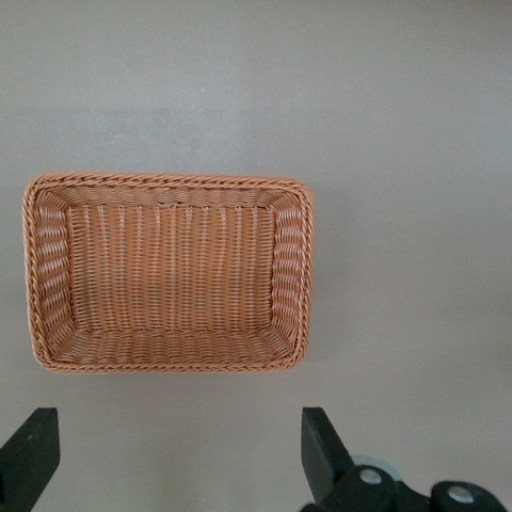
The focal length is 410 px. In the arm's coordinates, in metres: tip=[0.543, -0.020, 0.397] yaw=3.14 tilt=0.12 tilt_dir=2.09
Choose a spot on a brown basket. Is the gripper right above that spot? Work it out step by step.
Brown basket: pixel (159, 272)
Spot straight below the gripper: (181, 251)
Error right in the image: about -0.031 m
Error up in the image: about -0.027 m
Image right, in the arm's axes = (cos(yaw), sin(yaw)) = (cos(3.14), sin(3.14)) = (-1.000, 0.002)
Image up, in the arm's axes = (-sin(yaw), cos(yaw)) = (-0.002, -1.000)
Move = error right * image right + error up * image up = -0.031 * (-1.000, 0.002) + (-0.027) * (-0.002, -1.000) = (0.031, 0.027) m
New position = tip + move = (0.543, -0.020) + (0.031, 0.027) = (0.574, 0.007) m
Length of the move = sqrt(0.031^2 + 0.027^2) = 0.041 m
Lined up (within 0.02 m)? 0.041 >= 0.02, so no
